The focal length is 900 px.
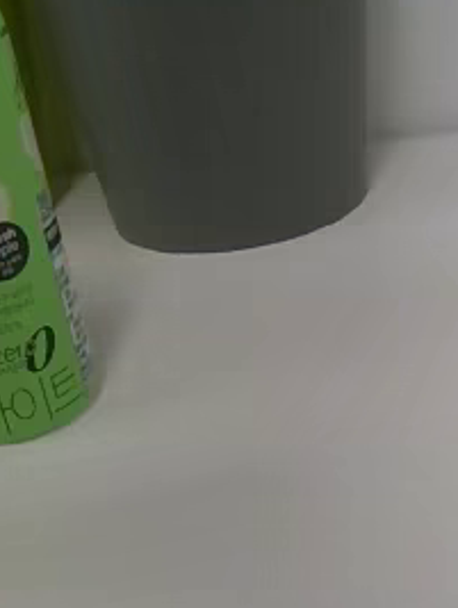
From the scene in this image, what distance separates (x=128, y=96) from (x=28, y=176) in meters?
0.15

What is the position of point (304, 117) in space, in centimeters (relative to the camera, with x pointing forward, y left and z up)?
(46.0, -3.8, 9.6)

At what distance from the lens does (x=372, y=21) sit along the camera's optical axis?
585 mm

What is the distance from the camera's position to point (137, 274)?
1.551ft

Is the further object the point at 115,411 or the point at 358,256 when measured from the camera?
the point at 358,256

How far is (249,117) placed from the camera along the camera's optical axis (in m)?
0.45

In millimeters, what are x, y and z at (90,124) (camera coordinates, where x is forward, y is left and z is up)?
(487, 76, 99)

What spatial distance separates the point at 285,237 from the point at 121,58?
12.7 cm

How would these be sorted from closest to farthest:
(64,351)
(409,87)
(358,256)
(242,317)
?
(64,351), (242,317), (358,256), (409,87)

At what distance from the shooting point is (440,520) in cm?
27.1

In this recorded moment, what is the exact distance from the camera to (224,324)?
0.41 m

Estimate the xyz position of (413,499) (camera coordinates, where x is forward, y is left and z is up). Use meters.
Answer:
(0.281, -0.058, -0.061)

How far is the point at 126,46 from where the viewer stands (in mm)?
437

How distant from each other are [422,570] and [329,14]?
29.2 centimetres

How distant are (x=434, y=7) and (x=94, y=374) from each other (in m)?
0.35

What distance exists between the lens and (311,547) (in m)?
0.27

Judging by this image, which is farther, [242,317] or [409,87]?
[409,87]

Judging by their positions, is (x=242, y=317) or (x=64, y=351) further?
(x=242, y=317)

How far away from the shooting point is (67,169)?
2.082 feet

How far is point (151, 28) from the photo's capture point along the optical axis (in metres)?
0.43

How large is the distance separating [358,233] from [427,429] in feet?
0.60

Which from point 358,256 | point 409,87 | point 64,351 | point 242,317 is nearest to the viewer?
point 64,351

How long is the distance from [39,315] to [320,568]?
13.9 cm
